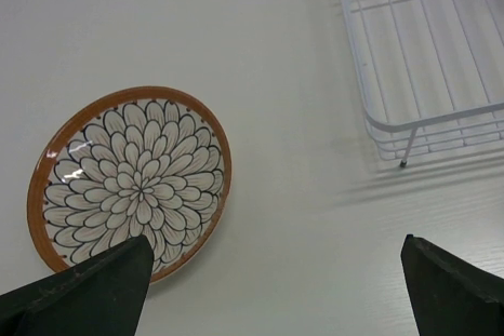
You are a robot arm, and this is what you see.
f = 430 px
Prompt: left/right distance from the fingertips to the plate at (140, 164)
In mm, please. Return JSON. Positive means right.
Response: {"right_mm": -147}

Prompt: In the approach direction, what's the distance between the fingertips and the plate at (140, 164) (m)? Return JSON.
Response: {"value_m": 0.217}

